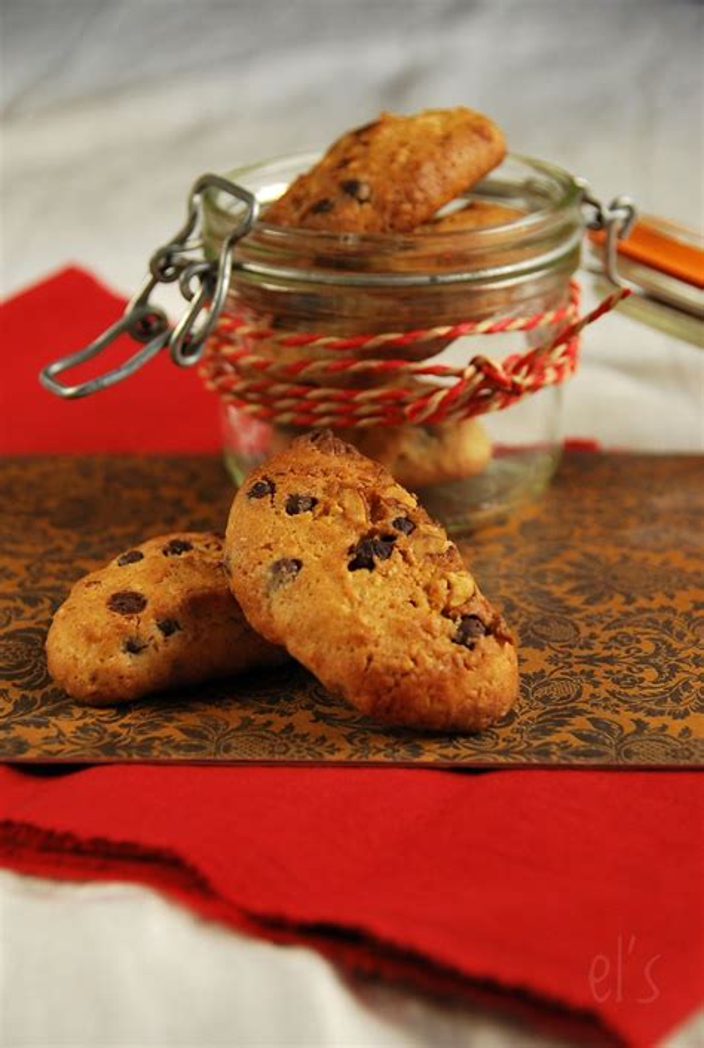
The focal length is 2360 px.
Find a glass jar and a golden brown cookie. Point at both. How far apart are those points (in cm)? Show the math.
Glass jar: pixel (412, 303), depth ≈ 59.6 cm
Golden brown cookie: pixel (369, 590), depth ≈ 52.2 cm
Offset across the image ≈ 7.1 cm
Depth offset = 59.6 − 52.2 = 7.4 cm
Straight-line distance = √(offset across the image² + depth offset²) = √(7.1² + 7.4²) = 10.3 cm
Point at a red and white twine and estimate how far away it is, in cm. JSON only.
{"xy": [394, 397], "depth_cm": 60.1}
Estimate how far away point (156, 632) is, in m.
0.540
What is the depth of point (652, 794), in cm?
51.2
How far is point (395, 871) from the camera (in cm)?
49.3
